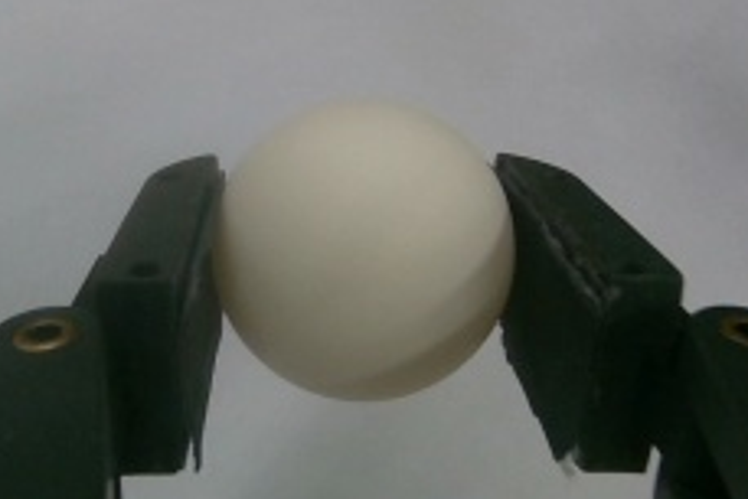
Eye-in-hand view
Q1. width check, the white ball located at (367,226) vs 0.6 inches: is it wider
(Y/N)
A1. Y

